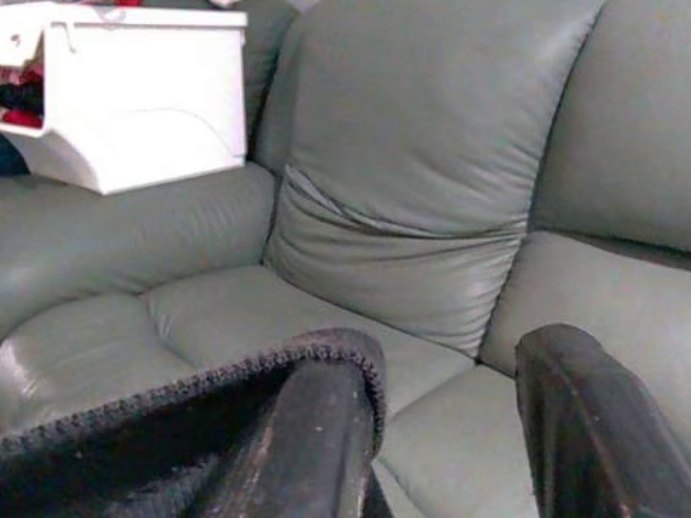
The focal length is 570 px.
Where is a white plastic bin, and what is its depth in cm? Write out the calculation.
Position in the image: (145, 83)
Edge pixels: (94, 189), (96, 7)
Span in pixels = sqrt((96 - 94)^2 + (189 - 7)^2) = 182 px
Physical span: about 27.0 cm
Distance from the camera = focal length * physical span / span in pixels = 570 * 27.0 / 182 = 84.6 cm
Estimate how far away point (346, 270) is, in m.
0.940
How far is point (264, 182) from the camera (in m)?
1.092
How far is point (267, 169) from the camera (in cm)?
111.8
